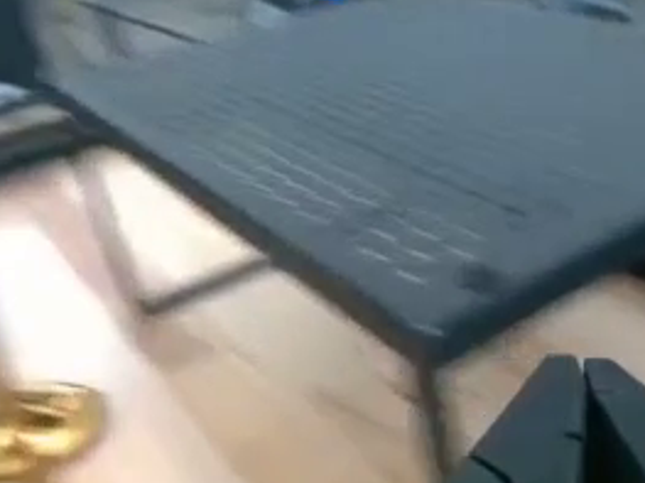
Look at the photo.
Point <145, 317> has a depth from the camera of 18.6 in.
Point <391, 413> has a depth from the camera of 14.1 in.
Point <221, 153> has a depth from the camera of 11.2 in.
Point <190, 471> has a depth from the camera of 13.9 in.
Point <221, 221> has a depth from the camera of 10.2 in.
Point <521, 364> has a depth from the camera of 14.5 in.
